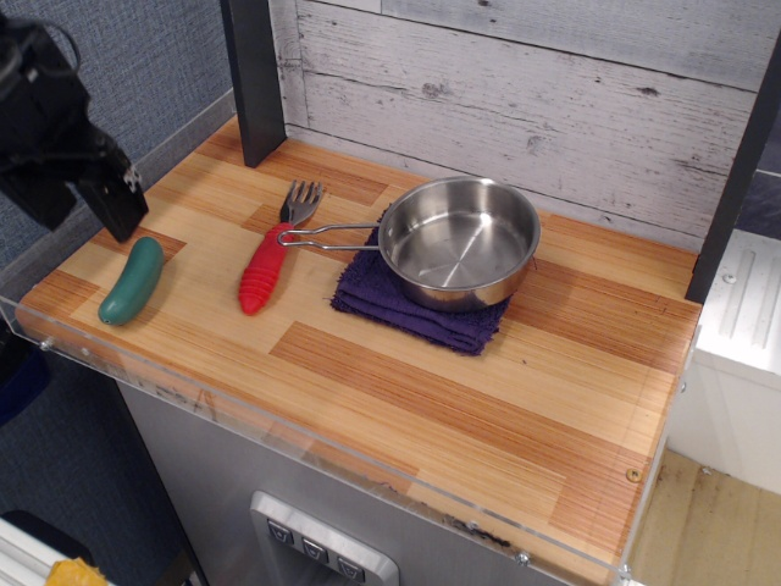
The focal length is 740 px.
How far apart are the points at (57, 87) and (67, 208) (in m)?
0.09
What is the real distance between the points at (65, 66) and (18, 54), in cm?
2.8
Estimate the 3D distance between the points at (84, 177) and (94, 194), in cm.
1.0
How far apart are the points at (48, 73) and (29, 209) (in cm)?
8.7
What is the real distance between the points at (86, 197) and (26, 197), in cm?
5.6
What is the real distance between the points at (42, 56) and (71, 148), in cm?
4.5
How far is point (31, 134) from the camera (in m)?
0.36
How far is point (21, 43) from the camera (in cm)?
34.5
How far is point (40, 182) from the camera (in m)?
0.42
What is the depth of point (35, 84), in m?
0.36
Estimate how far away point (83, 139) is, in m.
0.36
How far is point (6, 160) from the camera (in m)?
0.40
